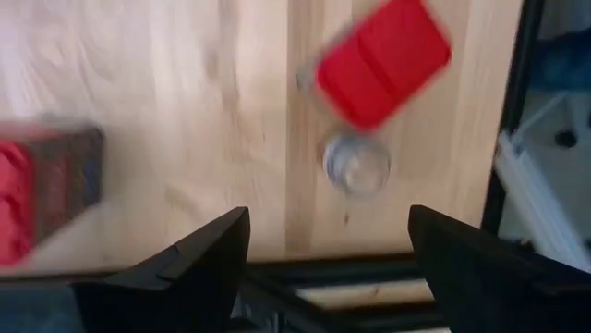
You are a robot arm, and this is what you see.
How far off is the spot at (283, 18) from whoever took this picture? approx. 8.1 inches
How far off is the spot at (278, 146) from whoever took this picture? approx. 9.0 inches
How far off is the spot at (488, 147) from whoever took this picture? approx. 10.1 inches
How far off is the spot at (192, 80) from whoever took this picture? approx. 8.2 inches
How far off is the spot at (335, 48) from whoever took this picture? approx. 5.6 inches
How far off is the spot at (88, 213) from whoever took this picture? approx. 8.6 inches
